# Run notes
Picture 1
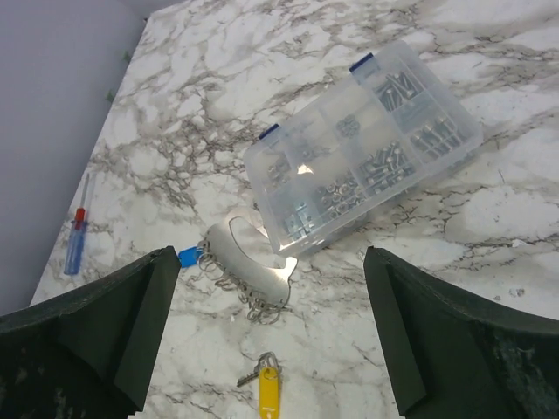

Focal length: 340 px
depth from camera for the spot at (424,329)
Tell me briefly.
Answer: About 8.7 centimetres from the camera.
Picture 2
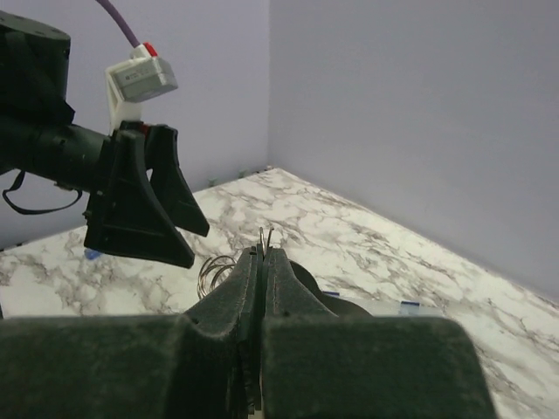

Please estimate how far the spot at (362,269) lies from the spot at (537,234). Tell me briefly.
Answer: Somewhere around 29.9 centimetres.
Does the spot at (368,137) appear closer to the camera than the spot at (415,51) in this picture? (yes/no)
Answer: No
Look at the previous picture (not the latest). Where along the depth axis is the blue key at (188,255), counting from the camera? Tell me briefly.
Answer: Somewhere near 43.5 centimetres.
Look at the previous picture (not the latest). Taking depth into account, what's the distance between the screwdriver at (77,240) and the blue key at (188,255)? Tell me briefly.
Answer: Just about 28.5 centimetres.
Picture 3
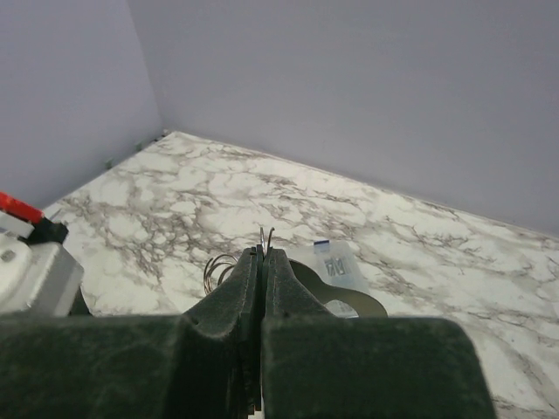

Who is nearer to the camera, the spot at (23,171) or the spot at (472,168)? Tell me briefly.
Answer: The spot at (472,168) sits closer.
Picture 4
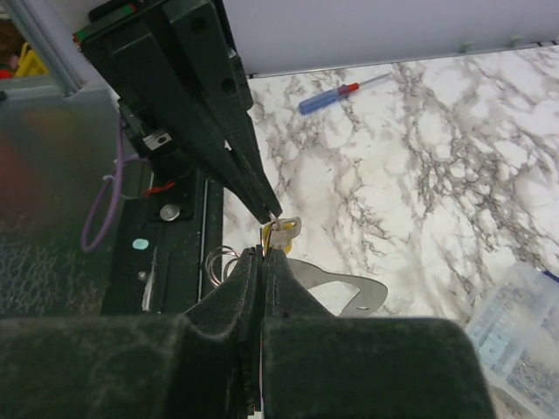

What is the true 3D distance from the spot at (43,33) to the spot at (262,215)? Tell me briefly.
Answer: Around 67.9 centimetres.
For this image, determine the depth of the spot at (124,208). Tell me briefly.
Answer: 52.4 centimetres or so.
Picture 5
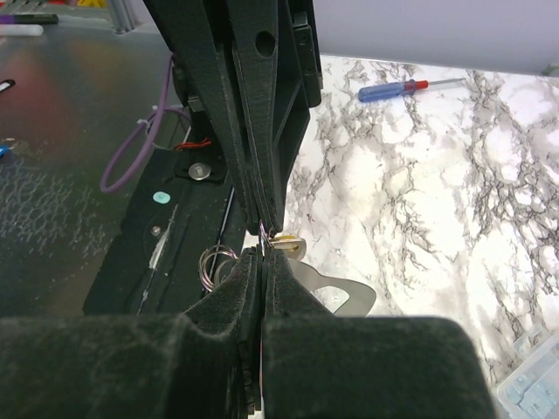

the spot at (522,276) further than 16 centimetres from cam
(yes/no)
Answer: Yes
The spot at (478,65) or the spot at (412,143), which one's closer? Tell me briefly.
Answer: The spot at (412,143) is in front.
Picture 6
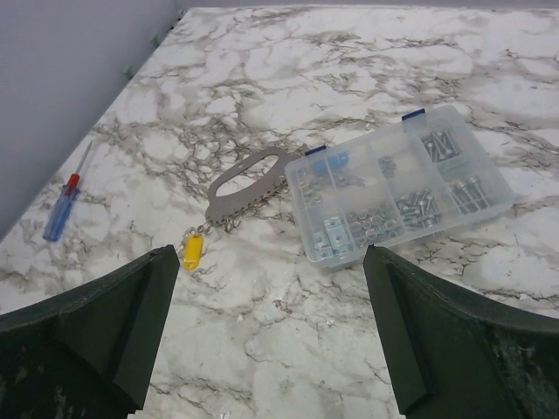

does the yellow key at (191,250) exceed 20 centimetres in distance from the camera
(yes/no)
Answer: Yes
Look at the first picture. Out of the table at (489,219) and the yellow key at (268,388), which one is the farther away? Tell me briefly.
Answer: The yellow key is further.
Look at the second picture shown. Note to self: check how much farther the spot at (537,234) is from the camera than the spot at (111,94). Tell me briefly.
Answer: Depth difference is 29.6 centimetres.
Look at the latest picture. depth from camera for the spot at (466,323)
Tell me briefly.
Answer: 6.9 centimetres from the camera.
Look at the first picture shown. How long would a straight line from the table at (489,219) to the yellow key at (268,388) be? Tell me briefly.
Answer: The distance is about 24.5 centimetres.
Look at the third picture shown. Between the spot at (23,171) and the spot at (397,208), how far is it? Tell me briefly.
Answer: I get 78.6 centimetres.
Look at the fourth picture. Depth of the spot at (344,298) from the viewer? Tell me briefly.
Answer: The spot at (344,298) sits about 41.9 centimetres away.
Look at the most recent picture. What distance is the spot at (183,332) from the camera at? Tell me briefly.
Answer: 39.3 centimetres.
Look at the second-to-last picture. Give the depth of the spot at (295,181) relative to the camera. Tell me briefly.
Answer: Looks like 46.6 centimetres.
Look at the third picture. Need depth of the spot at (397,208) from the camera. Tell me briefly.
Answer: I'd estimate 68.4 centimetres.
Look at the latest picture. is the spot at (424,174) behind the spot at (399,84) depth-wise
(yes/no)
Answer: No
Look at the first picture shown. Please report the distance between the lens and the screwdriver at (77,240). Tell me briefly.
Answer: Estimated at 59.2 centimetres.
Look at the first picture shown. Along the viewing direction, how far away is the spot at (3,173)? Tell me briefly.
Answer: Somewhere near 62.6 centimetres.
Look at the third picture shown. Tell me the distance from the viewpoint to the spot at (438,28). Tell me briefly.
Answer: It's about 52.0 centimetres away.
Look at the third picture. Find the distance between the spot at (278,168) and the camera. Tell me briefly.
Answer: Depth: 80.7 centimetres.
